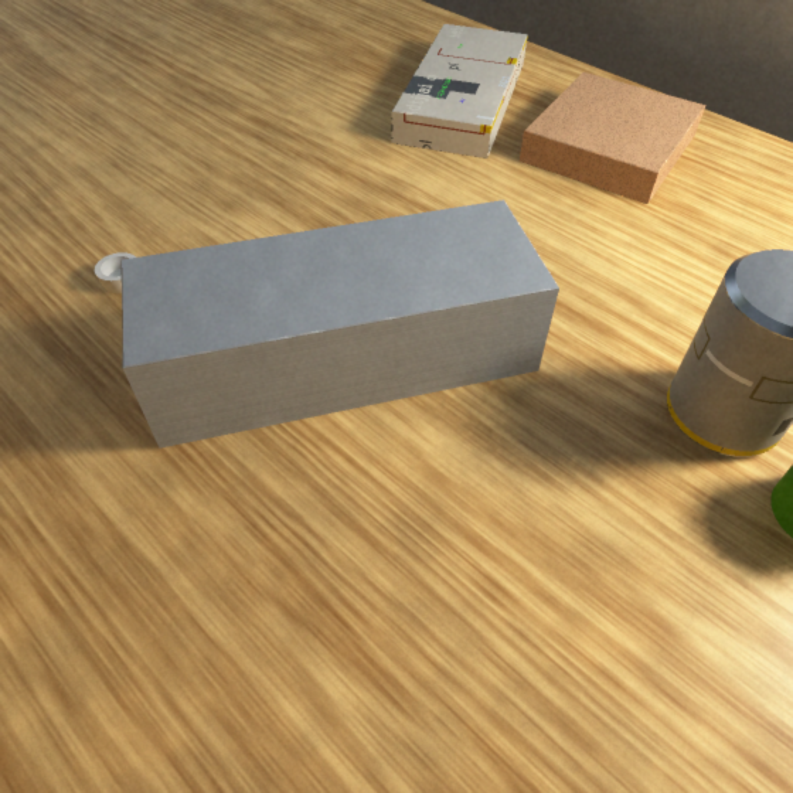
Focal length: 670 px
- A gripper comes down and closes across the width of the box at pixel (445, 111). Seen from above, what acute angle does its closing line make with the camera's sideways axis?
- Around 16°
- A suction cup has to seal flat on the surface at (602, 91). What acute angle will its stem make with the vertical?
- Around 0°
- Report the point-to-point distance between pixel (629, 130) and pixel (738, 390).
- Around 33.3 centimeters
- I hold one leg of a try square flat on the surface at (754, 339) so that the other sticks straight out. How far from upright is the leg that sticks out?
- Around 90°
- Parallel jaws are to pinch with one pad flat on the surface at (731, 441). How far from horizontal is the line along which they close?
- Around 0°
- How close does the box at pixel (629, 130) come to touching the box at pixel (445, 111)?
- Around 3.0 centimeters
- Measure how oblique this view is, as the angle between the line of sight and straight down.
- Around 39°
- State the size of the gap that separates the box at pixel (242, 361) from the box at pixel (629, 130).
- Around 16.9 centimeters
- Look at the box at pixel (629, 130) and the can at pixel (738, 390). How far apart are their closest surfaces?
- Around 19.8 centimeters
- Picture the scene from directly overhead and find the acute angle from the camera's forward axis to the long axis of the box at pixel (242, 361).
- Around 75°
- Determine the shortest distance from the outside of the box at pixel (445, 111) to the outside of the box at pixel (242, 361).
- Around 17.9 centimeters
